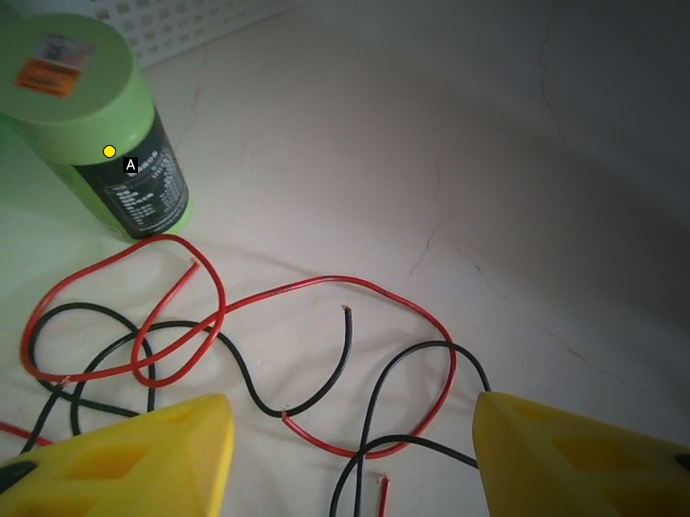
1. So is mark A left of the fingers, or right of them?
Left.
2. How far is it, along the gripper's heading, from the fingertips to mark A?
89 millimeters.
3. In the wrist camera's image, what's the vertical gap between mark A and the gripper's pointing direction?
Up by 40 millimeters.
